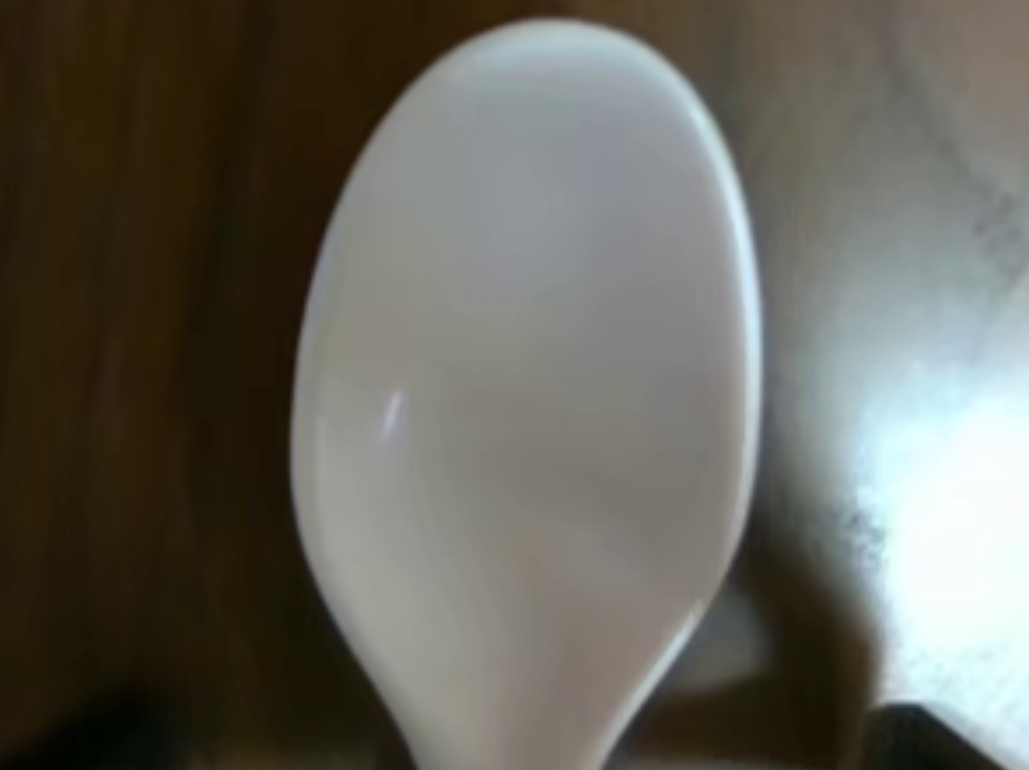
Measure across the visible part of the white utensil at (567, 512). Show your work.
True size ≈ 3.4 cm
Edge pixels: (299, 512), (743, 512)
Size in the image = 743 - 299 = 444 px
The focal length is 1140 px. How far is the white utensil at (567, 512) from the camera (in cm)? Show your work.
Depth = focal length · true size / size in the image = 1140 · 3.4 / 444 = 8.7 cm
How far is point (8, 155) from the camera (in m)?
0.078
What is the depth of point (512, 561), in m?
0.088
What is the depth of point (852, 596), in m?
0.092
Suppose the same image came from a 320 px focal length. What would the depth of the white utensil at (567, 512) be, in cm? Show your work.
Depth = focal length · true size / size in the image = 320 · 3.4 / 444 = 2.5 cm
